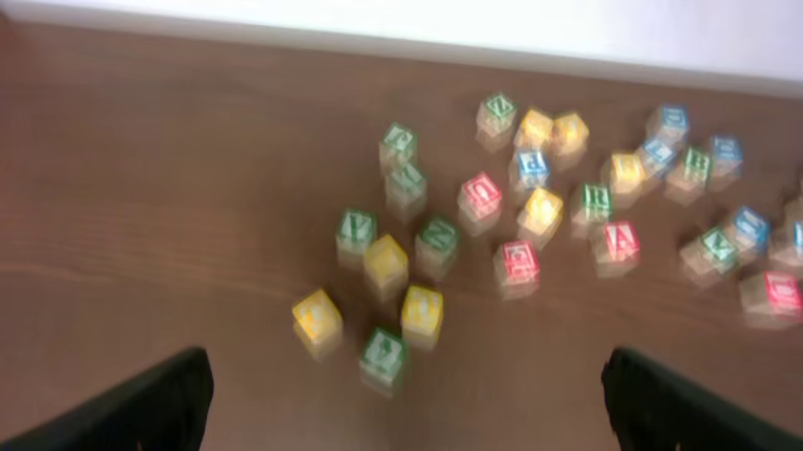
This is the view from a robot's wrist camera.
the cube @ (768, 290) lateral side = Right
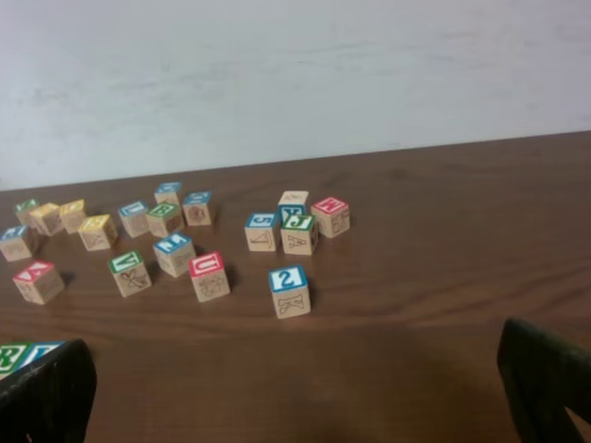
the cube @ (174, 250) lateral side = Left
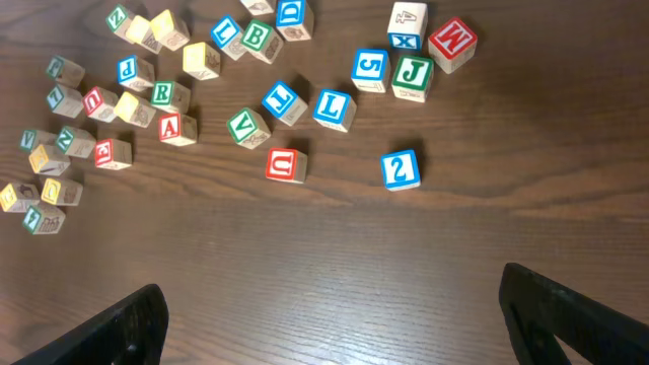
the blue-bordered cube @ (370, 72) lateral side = Right
